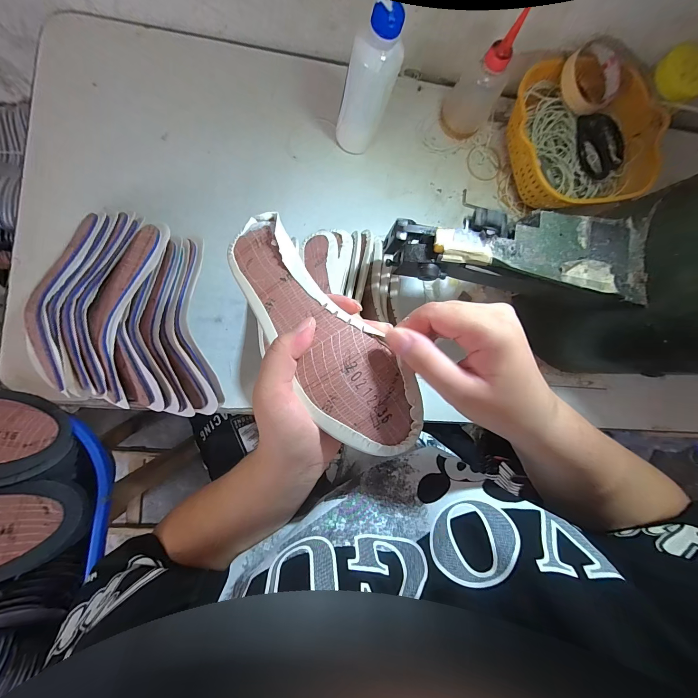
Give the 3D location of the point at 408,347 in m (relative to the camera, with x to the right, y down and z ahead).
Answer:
(0.038, -0.001, 0.203)

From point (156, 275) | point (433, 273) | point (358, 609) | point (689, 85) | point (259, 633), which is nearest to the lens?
point (259, 633)

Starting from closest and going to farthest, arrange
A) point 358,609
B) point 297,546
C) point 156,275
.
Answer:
point 358,609 → point 297,546 → point 156,275

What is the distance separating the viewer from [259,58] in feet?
1.499

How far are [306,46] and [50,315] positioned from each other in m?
0.482

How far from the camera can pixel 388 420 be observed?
233 millimetres

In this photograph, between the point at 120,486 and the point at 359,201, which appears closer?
the point at 359,201

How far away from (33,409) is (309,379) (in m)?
0.407

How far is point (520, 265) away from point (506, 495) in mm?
204

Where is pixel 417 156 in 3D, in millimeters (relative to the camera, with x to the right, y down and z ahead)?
(105, -293, 480)

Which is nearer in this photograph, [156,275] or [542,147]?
[156,275]

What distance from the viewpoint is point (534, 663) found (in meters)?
0.159

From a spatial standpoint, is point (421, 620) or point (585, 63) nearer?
point (421, 620)

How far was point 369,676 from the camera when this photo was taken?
17.3 centimetres

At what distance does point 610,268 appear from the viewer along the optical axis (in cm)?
30.8

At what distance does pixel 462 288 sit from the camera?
18.33 inches

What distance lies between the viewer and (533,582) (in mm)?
177

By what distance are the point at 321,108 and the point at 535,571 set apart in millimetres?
583

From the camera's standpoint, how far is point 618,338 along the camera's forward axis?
1.408ft

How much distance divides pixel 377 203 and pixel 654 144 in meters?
0.386

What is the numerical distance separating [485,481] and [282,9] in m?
0.587

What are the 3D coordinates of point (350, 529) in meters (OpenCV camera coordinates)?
(0.001, 0.134, 0.234)

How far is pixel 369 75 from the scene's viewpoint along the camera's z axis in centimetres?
34.5
